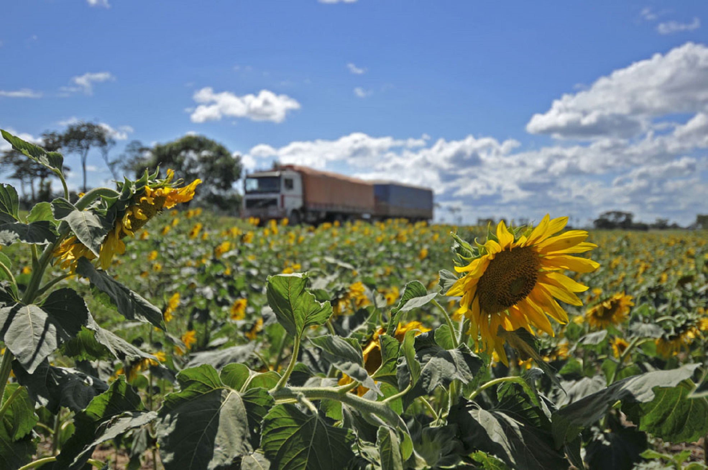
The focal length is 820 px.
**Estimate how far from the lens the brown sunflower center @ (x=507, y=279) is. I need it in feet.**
4.1

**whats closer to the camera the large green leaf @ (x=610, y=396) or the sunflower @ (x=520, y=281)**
large green leaf

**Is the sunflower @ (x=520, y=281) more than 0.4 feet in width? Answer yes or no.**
yes

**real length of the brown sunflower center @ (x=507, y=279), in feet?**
0.4

